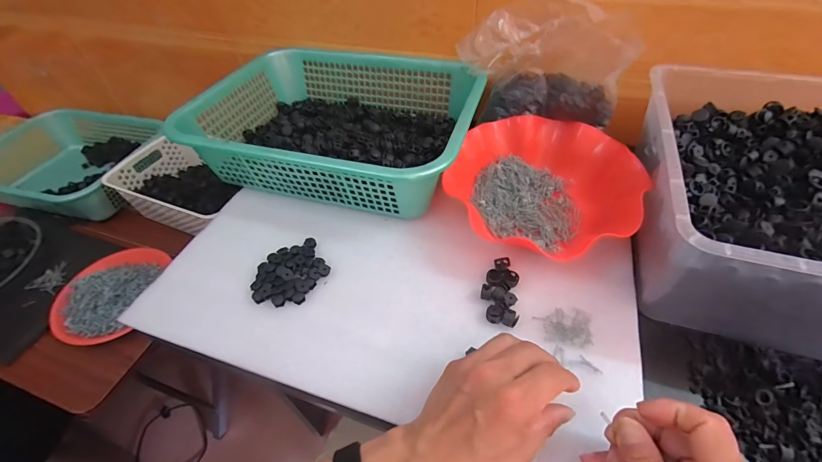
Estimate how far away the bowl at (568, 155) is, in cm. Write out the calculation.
Opposite edges: (441, 185), (651, 185)
True size ≈ 26.1 cm
Apparent size = 651 - 441 = 210 px
Focal length ≈ 360 px
Distance = focal length · true size / apparent size = 360 · 26.1 / 210 = 44.7 cm
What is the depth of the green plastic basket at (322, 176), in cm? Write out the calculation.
Opposite edges: (181, 106), (456, 156)
True size ≈ 41.0 cm
Apparent size = √((456 - 181)² + (156 - 106)²) = 280 px
Distance = focal length · true size / apparent size = 360 · 41.0 / 280 = 52.7 cm
